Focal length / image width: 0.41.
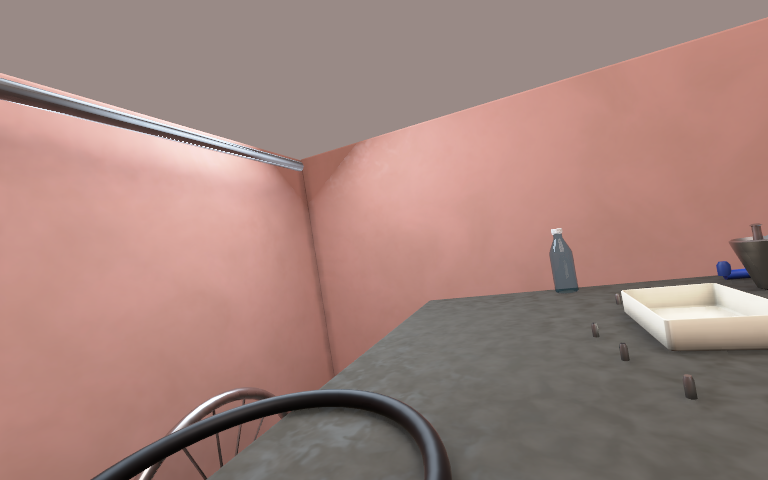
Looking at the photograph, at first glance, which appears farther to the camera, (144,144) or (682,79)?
(682,79)

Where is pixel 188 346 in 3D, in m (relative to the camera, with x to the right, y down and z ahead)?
(-0.628, 0.342, 1.072)

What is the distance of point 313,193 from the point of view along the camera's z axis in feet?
5.80

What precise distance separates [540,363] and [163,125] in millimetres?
1145

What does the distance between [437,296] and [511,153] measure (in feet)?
2.28

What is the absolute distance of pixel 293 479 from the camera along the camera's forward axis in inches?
15.33

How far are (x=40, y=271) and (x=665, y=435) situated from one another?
1.19 meters

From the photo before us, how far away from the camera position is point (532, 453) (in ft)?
1.21

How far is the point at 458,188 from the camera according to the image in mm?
1474

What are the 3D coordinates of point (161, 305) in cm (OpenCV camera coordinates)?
(-67.7, 19.9, 101.5)

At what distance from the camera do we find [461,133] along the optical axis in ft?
4.79

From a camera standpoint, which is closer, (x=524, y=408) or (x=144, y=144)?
(x=524, y=408)

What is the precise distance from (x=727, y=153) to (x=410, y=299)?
1.27 m

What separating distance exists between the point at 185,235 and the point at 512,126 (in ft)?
4.29

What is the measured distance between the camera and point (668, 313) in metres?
0.75

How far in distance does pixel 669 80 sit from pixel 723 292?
2.833 ft

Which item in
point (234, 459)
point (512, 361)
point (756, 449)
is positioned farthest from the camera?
point (512, 361)

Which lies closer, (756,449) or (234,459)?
(756,449)

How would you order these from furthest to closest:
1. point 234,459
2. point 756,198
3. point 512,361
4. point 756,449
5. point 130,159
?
point 756,198 → point 130,159 → point 512,361 → point 234,459 → point 756,449

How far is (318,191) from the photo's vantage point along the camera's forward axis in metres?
1.75

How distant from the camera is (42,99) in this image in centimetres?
73.3

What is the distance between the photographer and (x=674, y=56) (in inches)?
45.96

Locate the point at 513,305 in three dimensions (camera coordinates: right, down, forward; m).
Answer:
(0.418, 0.211, 1.076)
